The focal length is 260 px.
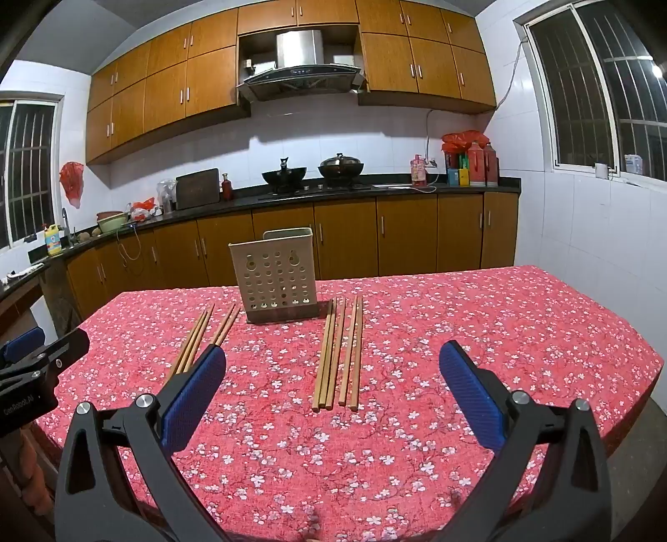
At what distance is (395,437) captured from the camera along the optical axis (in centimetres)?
20.3

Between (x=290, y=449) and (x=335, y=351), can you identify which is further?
(x=335, y=351)

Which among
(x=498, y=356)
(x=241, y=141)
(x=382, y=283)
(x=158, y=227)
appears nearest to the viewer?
(x=498, y=356)

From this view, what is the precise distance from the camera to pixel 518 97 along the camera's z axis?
120.8 centimetres

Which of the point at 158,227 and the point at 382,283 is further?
the point at 158,227

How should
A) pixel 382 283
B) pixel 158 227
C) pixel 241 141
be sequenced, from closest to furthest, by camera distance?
pixel 382 283
pixel 158 227
pixel 241 141

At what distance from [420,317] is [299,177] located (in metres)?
1.483

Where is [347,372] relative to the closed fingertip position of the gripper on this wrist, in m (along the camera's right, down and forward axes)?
(0.016, 0.088, 0.168)

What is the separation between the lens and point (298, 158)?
1912 millimetres

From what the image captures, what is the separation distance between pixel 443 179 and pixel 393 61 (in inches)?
42.64

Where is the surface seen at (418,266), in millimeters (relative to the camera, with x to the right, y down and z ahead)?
(576, -31, 1671)

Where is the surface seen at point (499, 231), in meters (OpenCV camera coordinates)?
(1.242, -0.296, 1.618)

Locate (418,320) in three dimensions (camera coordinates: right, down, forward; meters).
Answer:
(0.140, 0.081, 0.401)

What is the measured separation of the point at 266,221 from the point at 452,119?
73.31 inches

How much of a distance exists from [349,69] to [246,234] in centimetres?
130.0

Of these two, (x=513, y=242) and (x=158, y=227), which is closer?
(x=158, y=227)

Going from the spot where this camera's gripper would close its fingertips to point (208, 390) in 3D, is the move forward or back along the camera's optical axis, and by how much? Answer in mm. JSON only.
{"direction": "back", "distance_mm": 42}

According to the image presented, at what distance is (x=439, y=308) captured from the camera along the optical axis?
1.411ft

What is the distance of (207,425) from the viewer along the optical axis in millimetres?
217

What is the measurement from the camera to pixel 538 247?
141.0 cm

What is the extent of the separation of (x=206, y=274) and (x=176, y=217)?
43.7 cm

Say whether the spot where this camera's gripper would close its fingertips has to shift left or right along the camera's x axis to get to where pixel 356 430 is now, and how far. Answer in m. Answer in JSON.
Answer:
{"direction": "right", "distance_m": 0.022}

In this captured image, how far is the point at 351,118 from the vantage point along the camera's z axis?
6.006ft

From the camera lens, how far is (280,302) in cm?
42.2

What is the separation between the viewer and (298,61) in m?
1.386

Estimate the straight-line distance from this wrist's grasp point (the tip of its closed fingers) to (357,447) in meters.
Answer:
0.147

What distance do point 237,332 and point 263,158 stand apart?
1.845m
